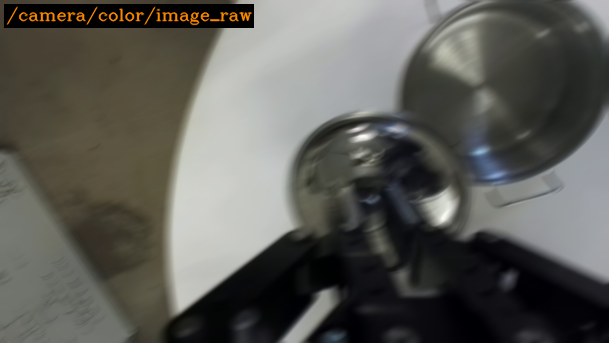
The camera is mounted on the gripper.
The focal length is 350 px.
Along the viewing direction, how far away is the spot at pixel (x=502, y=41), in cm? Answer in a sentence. Judging by eye, the spot at pixel (x=502, y=41) is 19.2 cm from the camera.
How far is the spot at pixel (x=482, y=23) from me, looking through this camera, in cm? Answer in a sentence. Relative to the camera, the spot at pixel (x=482, y=23) sits at a depth of 19.1 cm.
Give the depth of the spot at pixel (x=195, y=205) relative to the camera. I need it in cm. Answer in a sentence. The spot at pixel (x=195, y=205) sits 30.9 cm from the camera.
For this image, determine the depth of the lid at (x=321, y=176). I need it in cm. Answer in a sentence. The lid at (x=321, y=176) appears at a camera distance of 19.4 cm.
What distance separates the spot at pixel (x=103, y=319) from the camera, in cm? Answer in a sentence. The z-distance from the camera to the spot at pixel (x=103, y=319) is 155.4 cm.
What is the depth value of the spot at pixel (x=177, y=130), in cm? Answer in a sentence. The z-distance from the camera to the spot at pixel (x=177, y=130) is 117.4 cm.
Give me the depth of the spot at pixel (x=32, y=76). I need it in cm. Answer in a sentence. Along the camera's viewing axis, the spot at pixel (x=32, y=76) is 121.8 cm out.
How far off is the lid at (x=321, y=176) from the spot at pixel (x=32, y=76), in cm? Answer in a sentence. distance from the spot at pixel (x=32, y=76) to the lid at (x=321, y=176) is roughly 144.1 cm
